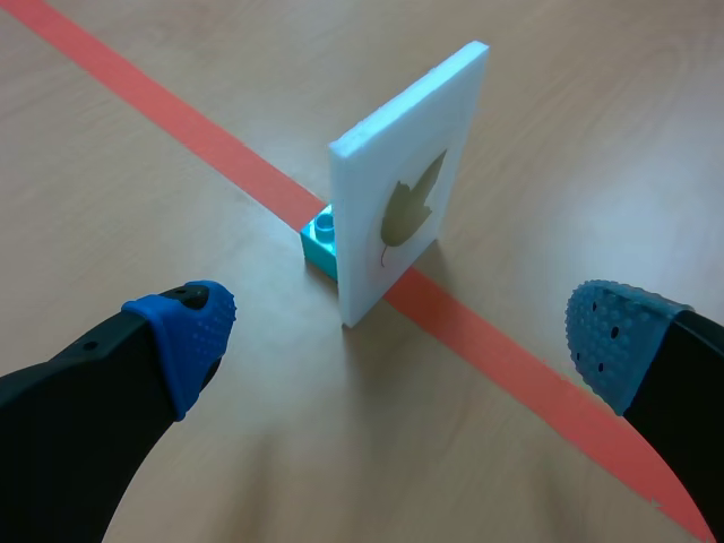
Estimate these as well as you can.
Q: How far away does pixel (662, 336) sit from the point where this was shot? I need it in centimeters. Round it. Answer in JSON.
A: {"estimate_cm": 8}
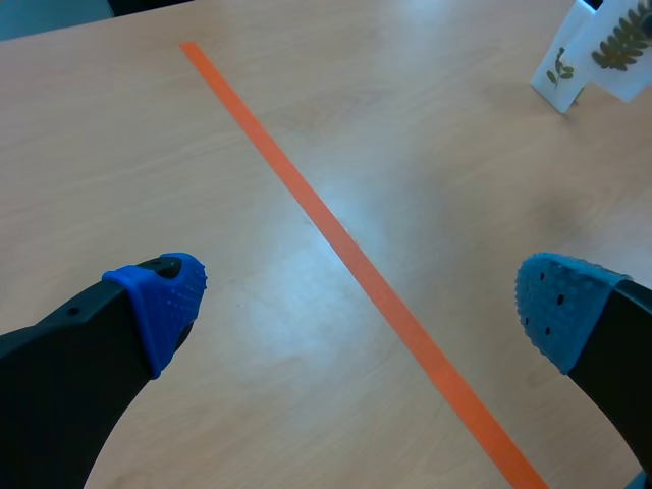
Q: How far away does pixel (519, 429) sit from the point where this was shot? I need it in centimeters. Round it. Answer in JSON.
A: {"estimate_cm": 26}
